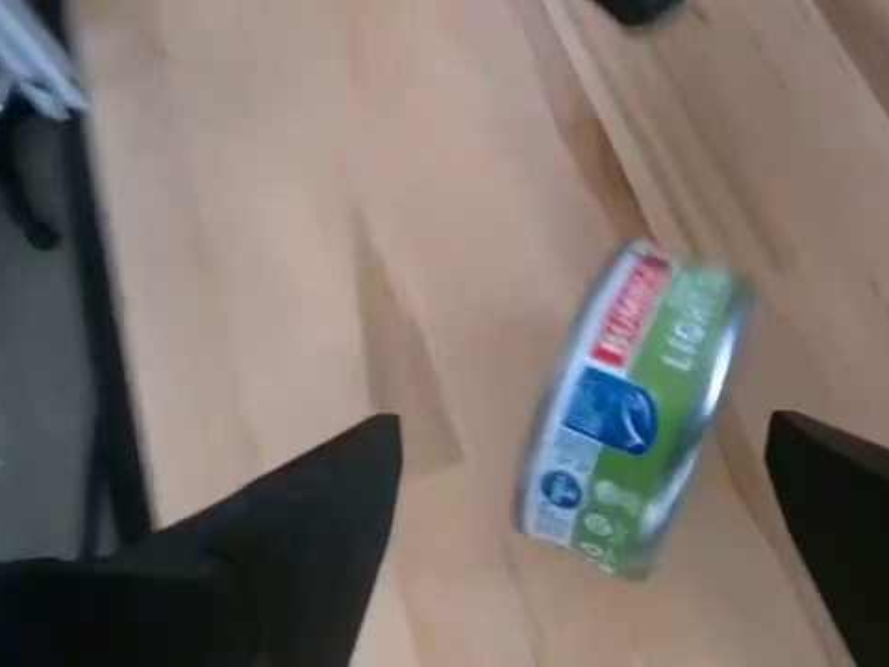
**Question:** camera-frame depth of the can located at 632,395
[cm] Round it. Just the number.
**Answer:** 12

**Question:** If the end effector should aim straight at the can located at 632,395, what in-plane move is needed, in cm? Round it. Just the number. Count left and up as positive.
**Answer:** -1, +0

